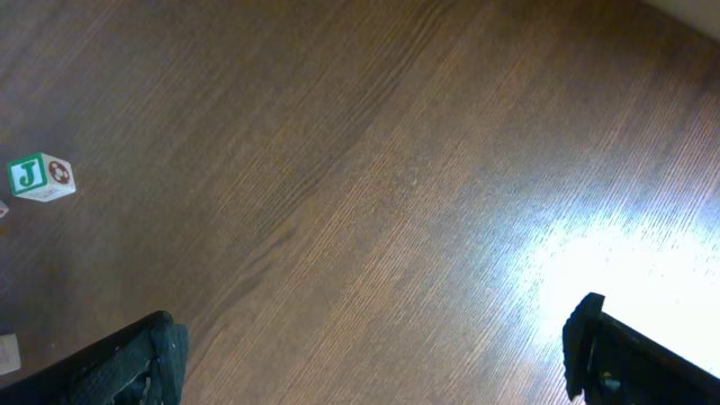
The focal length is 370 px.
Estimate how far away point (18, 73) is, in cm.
35.1
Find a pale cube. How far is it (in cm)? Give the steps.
Position in the image: (41, 173)
Edge pixels: (35, 154), (47, 201)
Span in the image = sqrt((47 - 35)**2 + (201 - 154)**2) = 49 px
Physical span ~ 4.2 cm
Distance = focal length * physical span / span in the image = 370 * 4.2 / 49 = 31.7 cm
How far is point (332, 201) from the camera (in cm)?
32.6
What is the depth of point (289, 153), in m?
0.334
